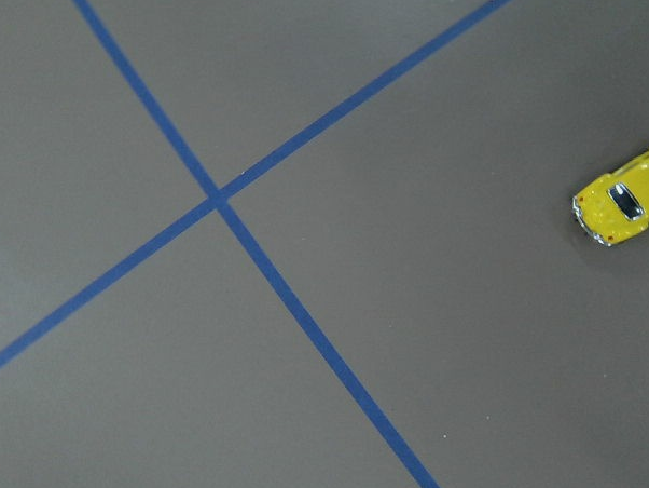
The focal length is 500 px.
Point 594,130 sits 14.3 in from the camera.
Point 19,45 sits 15.9 in from the camera.
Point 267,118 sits 14.9 in from the camera.
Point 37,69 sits 15.7 in from the camera.
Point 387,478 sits 12.8 in from the camera.
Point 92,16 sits 15.9 in from the camera.
